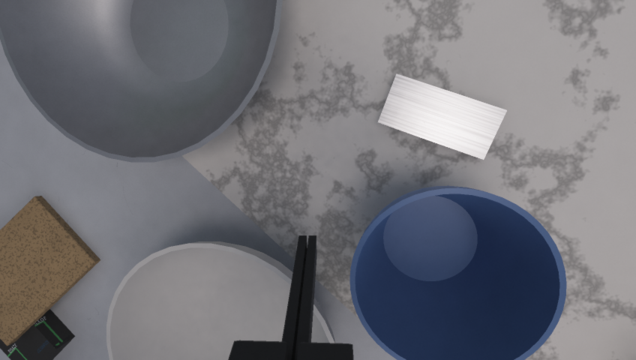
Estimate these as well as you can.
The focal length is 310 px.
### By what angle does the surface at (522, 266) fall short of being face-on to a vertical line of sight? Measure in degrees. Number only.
78

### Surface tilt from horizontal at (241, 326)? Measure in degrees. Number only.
0

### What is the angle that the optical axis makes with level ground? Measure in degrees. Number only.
76

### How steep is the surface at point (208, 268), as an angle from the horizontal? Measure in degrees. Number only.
35

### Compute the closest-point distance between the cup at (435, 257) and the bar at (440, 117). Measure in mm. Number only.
26

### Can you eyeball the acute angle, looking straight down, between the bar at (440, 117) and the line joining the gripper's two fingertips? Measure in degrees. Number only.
19

